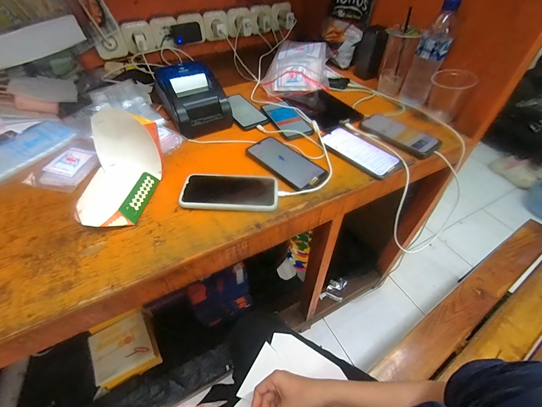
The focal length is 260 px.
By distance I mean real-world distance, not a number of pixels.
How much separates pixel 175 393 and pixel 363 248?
889 mm

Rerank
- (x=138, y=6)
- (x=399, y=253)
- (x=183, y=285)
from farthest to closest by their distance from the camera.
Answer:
(x=399, y=253)
(x=138, y=6)
(x=183, y=285)

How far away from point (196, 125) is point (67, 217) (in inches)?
12.18

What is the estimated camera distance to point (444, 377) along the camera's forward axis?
25.19 inches

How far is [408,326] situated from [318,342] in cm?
39.8

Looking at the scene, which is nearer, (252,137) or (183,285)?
(183,285)

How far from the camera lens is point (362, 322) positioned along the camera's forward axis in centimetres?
113.5

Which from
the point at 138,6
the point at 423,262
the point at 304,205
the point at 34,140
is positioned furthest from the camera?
the point at 423,262

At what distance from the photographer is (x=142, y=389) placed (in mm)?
875

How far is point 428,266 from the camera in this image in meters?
1.338

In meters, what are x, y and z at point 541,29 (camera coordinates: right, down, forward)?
(0.473, -0.304, 0.464)

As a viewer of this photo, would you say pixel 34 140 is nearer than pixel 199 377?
Yes

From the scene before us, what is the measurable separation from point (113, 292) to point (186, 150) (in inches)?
12.85

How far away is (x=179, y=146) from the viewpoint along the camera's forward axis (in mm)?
585

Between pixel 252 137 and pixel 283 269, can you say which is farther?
pixel 283 269

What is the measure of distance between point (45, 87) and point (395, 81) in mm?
931

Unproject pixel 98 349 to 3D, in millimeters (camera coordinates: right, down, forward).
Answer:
(-576, 486, 871)

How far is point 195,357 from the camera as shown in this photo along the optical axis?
92.9 centimetres

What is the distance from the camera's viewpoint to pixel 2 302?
35.0 cm

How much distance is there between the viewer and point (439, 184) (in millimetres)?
806

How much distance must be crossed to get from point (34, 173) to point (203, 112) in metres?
0.345

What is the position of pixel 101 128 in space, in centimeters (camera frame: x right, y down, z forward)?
(-31.7, -13.8, 49.4)

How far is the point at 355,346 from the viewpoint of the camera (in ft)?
3.523
